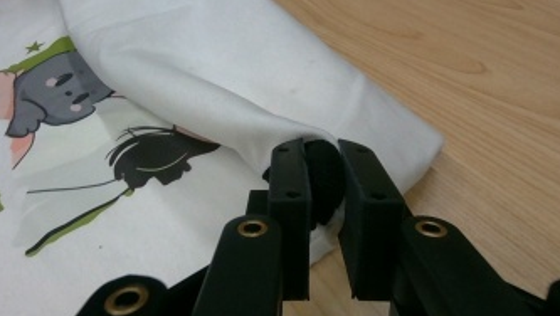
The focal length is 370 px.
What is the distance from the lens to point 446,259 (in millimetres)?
62

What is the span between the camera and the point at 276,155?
0.314 feet

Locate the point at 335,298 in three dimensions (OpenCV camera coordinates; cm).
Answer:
(1.9, 4.9, 12.8)

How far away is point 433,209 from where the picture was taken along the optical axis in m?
0.140

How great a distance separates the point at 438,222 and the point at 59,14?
30.2cm

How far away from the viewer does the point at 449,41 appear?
20.2 centimetres

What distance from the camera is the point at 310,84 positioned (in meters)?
0.160

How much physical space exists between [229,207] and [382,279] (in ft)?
0.280

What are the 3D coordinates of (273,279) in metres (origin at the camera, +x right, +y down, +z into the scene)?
(-0.001, 0.019, 0.057)

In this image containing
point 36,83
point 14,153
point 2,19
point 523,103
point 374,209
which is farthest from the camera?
point 2,19

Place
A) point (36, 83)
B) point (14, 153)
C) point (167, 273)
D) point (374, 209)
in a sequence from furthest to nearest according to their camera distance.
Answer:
point (36, 83)
point (14, 153)
point (167, 273)
point (374, 209)

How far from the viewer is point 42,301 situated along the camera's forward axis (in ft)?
0.457

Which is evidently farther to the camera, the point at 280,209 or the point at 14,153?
the point at 14,153

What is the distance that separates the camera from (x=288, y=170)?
0.087 metres

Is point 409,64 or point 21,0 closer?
point 409,64

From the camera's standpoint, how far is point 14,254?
6.04 inches

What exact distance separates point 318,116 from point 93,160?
112mm

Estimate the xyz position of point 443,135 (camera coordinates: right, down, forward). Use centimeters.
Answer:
(7.4, -1.0, 16.3)

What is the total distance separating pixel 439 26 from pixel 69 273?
225 mm

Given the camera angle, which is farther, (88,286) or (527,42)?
(527,42)

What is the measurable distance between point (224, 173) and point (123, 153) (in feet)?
0.180

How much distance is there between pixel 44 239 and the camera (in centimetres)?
15.6

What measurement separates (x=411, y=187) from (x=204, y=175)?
87mm
